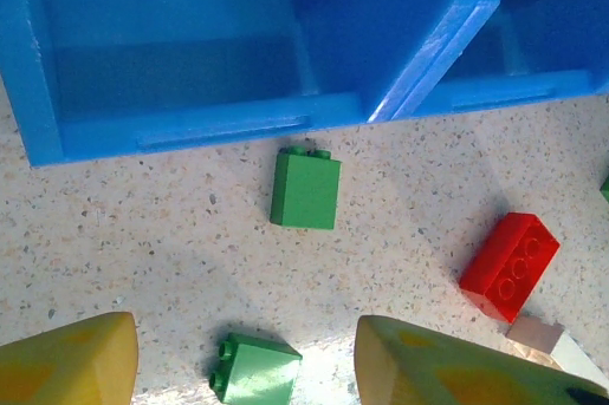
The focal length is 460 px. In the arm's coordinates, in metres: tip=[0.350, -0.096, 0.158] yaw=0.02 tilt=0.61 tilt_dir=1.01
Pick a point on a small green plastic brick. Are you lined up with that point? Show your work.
Small green plastic brick: at (259, 372)
Where the gripper would land if lowered straight down: (142, 246)
Gap right in the image ≈ 0.058 m
Gap up in the image ≈ -0.065 m
Image right, in the arm's axes = (cos(yaw), sin(yaw)) = (cos(0.02), sin(0.02)) = (1.000, 0.020)
Image up, in the arm's axes = (-sin(yaw), cos(yaw)) = (-0.020, 1.000)
Move = gap right × image right + gap up × image up = 0.058 × (1.000, 0.020) + (-0.065) × (-0.020, 1.000) = (0.059, -0.064) m
Target = tip + move = (0.350, -0.096) + (0.059, -0.064) = (0.409, -0.160) m
Length of the move = √(0.059² + (-0.064)²) = 0.087 m
Lined up (within 0.02 m)? 0.087 ≥ 0.02, so no
